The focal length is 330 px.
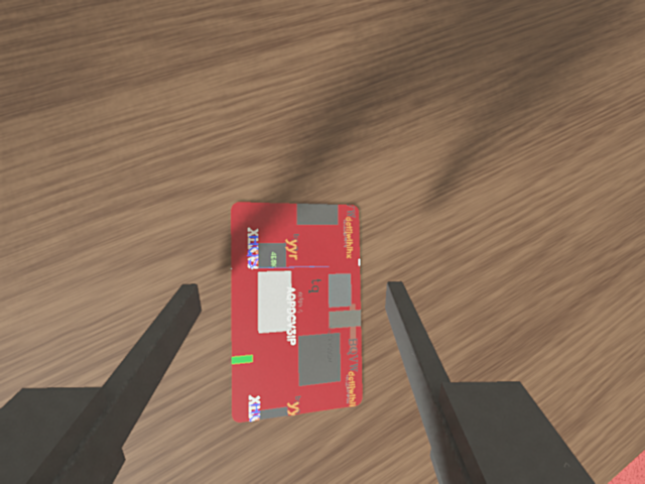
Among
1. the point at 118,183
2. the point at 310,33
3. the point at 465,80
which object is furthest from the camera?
the point at 465,80

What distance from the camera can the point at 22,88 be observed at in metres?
0.12

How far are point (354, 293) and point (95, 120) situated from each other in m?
0.12

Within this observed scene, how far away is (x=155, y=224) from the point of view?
0.12m

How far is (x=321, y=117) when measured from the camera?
0.472 feet

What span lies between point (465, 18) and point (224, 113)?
12.9cm

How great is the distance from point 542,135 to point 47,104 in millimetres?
221

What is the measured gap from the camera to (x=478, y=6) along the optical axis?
0.17 meters

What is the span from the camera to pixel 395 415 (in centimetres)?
14.8

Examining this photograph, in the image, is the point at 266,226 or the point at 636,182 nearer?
the point at 266,226

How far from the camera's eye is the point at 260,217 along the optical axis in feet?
0.44

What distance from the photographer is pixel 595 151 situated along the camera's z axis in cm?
18.5

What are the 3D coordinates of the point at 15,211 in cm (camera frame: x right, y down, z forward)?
(-10.5, -1.0, 11.4)

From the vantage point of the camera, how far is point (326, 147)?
14.4cm

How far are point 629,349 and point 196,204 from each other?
0.786ft

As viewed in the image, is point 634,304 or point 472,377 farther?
point 634,304

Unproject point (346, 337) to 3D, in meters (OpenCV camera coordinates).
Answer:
(0.010, 0.041, 0.142)

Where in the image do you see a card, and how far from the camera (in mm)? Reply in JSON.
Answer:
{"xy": [294, 309], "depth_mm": 137}
